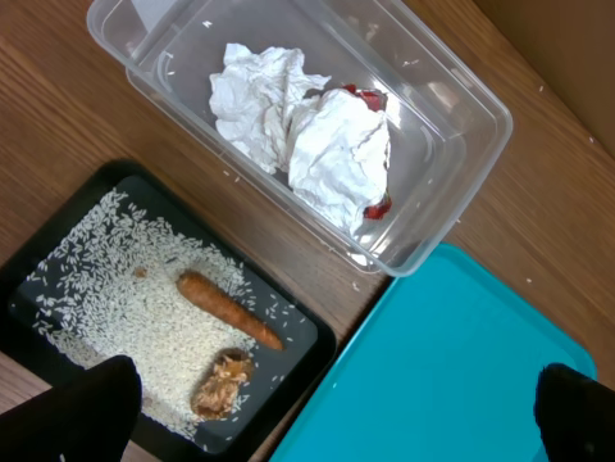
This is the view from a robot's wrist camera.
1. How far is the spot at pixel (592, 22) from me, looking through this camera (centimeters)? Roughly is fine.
38 cm
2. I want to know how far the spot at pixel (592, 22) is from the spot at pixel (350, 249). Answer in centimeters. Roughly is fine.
33 cm
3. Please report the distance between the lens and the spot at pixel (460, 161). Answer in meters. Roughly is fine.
0.43 m
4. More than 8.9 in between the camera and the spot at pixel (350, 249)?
yes
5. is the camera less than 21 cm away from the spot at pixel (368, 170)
no
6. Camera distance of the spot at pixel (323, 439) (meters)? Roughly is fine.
0.44 m
